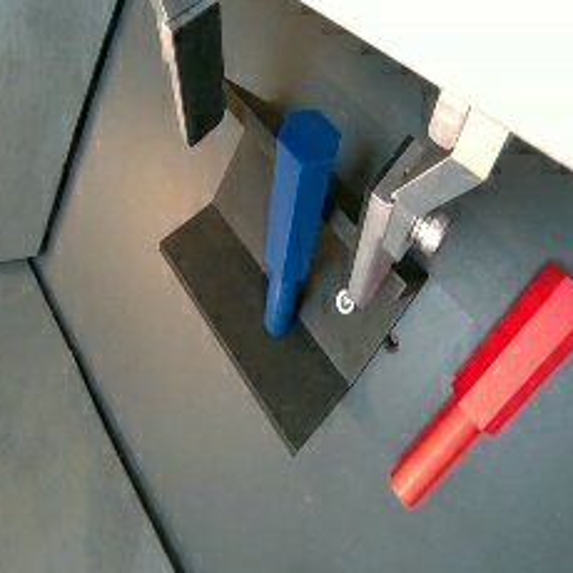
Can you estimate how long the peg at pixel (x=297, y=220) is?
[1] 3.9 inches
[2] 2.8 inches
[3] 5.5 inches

[1]

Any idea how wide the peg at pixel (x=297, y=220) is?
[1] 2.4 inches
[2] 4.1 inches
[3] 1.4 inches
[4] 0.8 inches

[4]

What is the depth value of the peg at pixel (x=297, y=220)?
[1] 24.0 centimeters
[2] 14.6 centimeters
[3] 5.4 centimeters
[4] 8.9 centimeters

[2]

